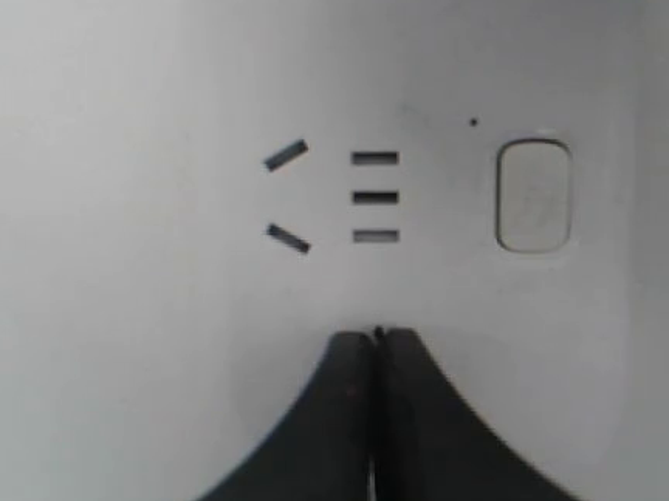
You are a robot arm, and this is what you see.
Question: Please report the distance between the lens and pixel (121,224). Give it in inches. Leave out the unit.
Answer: 6.1

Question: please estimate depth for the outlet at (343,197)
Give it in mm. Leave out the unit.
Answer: 126

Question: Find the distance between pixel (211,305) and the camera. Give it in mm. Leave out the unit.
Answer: 135

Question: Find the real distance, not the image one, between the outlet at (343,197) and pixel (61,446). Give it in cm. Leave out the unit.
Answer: 8.7

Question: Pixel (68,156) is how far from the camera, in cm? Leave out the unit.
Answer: 15.2

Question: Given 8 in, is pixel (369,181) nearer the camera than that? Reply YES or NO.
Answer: YES

